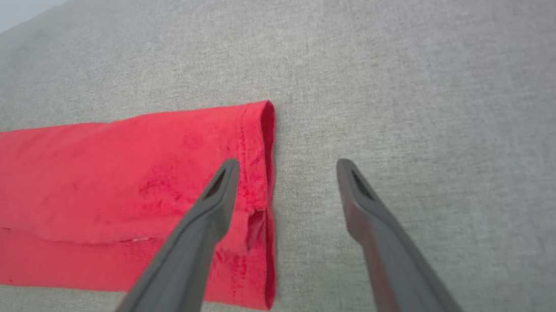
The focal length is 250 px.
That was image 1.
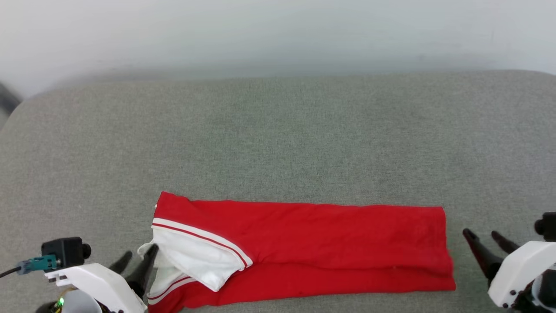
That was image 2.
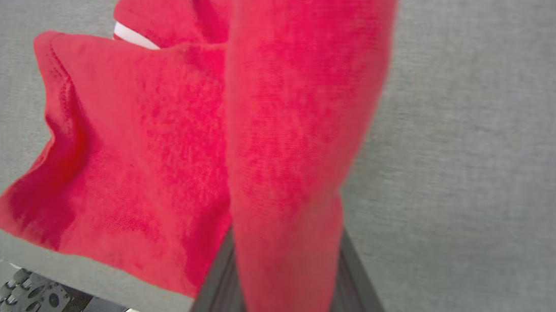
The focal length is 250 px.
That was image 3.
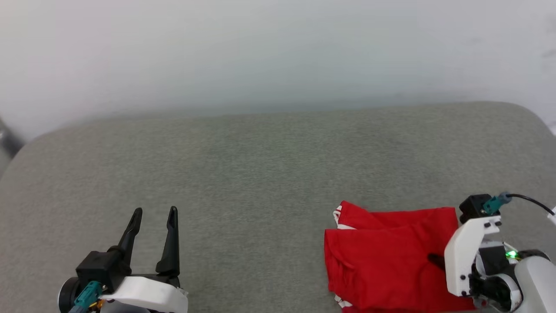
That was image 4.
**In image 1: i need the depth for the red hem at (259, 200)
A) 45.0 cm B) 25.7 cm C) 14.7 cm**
C) 14.7 cm

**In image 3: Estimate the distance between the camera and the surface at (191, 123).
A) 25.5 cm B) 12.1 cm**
B) 12.1 cm

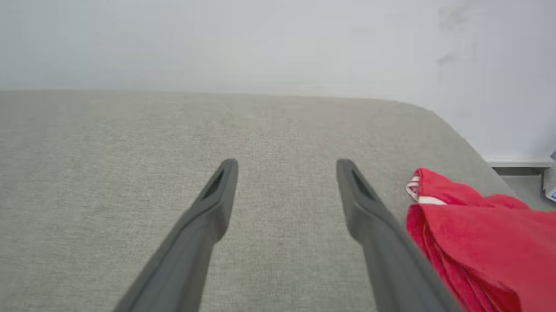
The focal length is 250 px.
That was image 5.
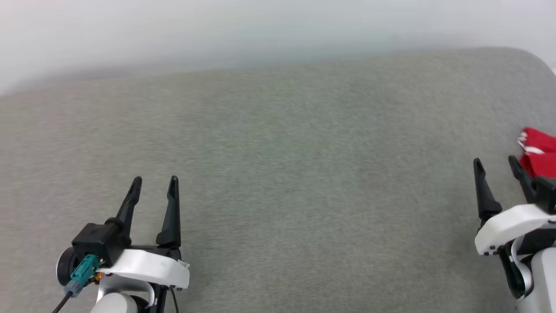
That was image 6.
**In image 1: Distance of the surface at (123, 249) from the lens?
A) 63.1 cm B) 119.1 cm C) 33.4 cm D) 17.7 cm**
D) 17.7 cm

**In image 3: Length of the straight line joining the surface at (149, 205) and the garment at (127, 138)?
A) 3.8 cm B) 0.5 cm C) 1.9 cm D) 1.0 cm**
A) 3.8 cm

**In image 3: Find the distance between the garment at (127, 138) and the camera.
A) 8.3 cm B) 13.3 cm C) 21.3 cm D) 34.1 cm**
B) 13.3 cm

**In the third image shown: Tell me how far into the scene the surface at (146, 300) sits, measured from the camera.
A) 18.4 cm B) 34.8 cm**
A) 18.4 cm

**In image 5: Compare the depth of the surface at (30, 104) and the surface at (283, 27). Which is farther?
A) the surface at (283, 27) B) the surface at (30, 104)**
A) the surface at (283, 27)

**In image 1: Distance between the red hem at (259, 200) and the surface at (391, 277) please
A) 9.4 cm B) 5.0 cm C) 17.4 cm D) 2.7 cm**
A) 9.4 cm

